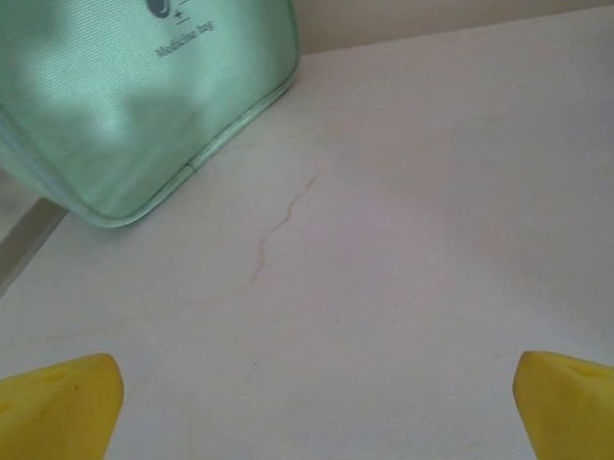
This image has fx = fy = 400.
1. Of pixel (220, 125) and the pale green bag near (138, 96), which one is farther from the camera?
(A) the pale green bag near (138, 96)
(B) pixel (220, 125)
(B) pixel (220, 125)
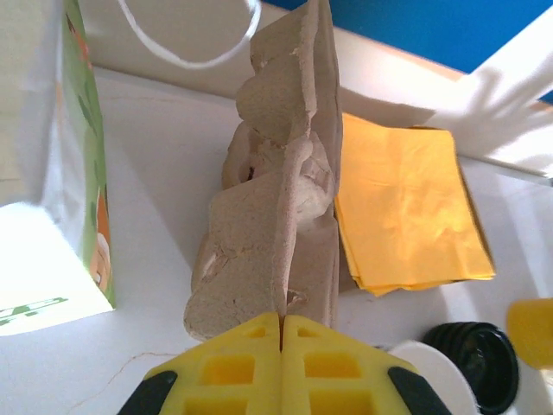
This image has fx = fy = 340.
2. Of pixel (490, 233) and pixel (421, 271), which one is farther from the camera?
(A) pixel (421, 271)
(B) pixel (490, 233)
(B) pixel (490, 233)
